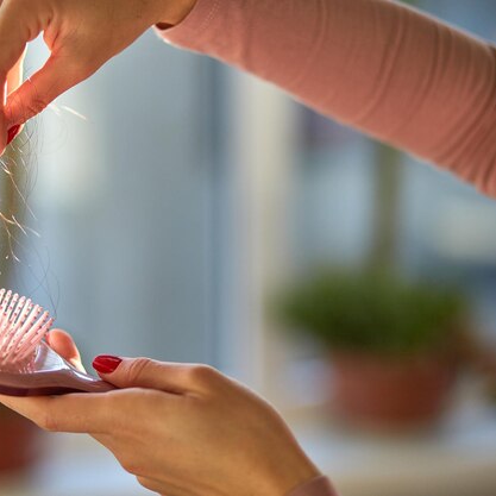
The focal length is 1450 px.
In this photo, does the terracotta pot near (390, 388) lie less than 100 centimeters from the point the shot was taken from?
No

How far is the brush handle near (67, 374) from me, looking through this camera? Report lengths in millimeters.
Approx. 852 millimeters

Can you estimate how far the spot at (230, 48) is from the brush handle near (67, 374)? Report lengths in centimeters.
Approx. 26.0 centimeters

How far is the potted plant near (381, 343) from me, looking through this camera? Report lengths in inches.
Approx. 79.5 inches

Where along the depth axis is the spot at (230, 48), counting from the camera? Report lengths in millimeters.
Approx. 969 millimeters

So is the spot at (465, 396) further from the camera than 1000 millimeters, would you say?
Yes

